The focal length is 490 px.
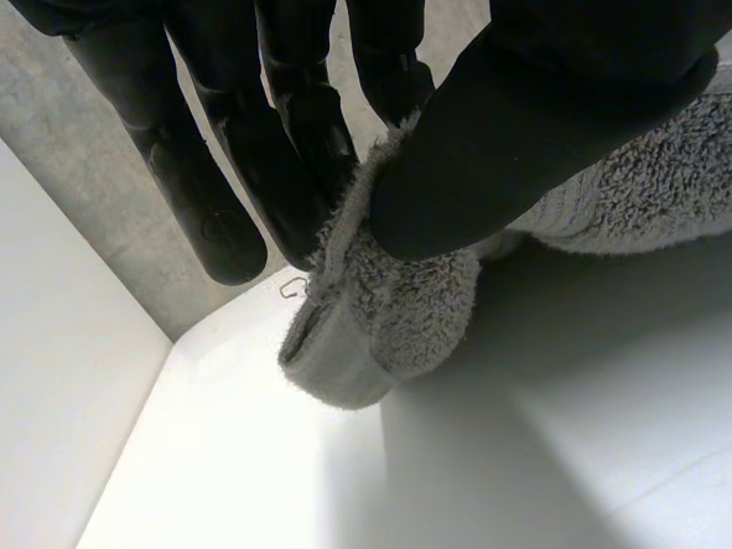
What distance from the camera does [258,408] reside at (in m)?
0.361

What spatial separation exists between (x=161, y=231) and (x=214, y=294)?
108mm

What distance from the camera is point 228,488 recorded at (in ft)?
0.951

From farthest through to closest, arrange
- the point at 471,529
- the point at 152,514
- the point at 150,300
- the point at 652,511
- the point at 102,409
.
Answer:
the point at 150,300
the point at 102,409
the point at 152,514
the point at 471,529
the point at 652,511

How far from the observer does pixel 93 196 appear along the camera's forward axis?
60.8cm

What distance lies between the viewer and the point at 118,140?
0.594 meters

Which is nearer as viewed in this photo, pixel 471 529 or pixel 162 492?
pixel 471 529

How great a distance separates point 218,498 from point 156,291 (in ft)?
1.415

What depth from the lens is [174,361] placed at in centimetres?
57.9

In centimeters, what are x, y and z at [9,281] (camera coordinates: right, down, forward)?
(-32.4, 0.7, 43.7)

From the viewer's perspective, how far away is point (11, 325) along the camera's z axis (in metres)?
0.409

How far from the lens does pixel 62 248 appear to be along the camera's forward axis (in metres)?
0.546

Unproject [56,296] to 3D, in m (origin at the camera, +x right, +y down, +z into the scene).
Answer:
(-0.312, 0.022, 0.486)

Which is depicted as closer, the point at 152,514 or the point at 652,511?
the point at 652,511

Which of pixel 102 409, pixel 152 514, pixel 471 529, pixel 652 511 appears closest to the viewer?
pixel 652 511

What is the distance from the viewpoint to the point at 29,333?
1.379 ft

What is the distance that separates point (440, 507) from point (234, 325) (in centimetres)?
42.4

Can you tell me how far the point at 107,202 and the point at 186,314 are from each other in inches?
6.91

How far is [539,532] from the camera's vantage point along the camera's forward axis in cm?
16.0

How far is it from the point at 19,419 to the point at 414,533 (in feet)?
1.076

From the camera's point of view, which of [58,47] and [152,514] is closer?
[152,514]

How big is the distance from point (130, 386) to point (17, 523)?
0.202 metres

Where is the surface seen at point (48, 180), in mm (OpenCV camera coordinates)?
(-391, -116, 593)
